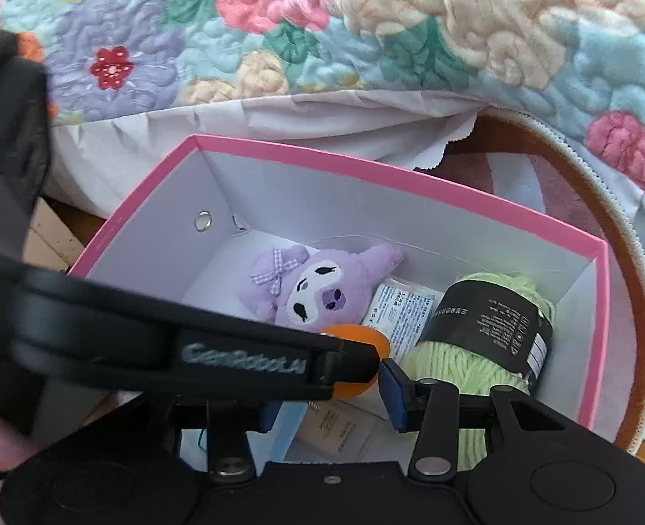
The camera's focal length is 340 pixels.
<question>Depth estimate for the surface at column 454, row 418, please. Measure in cm.</question>
<answer>7 cm, roughly.</answer>
<question>Is the surface at column 133, row 476 nearer than 3 cm to the camera or not? Return a boolean.</question>
<answer>False</answer>
<question>Please report the distance between the lens and the surface at column 550, row 188. Measure in cm.</question>
<answer>Depth: 17 cm.</answer>
<question>Based on this photo, what's the distance between the surface at column 459, row 110 and the surface at column 283, row 368, in cm?</question>
<answer>About 20 cm, straight-line.</answer>
<question>Report the point-to-point distance between the surface at column 133, row 476 and the surface at column 216, row 165. Measure in cm.</question>
<answer>Roughly 24 cm in a straight line.</answer>
<question>How far does the surface at column 216, row 165 lie from the point of view of this shot, in cm?</question>
<answer>Close to 25 cm.</answer>
